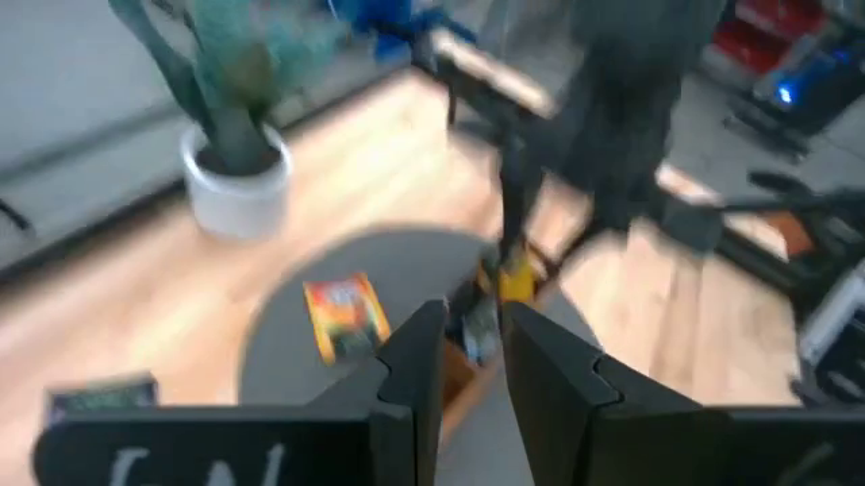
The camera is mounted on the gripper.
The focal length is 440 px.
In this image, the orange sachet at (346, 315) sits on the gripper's left.
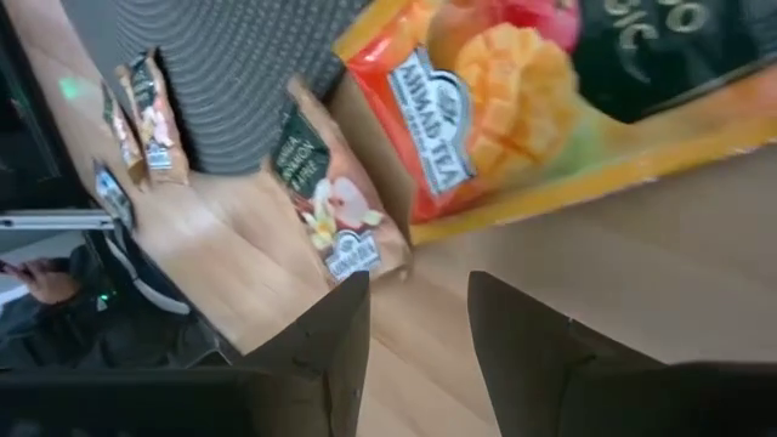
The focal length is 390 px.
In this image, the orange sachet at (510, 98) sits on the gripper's right.
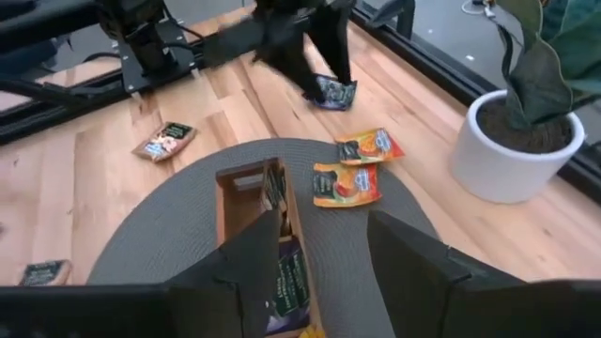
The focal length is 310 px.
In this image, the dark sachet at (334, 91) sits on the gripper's right.
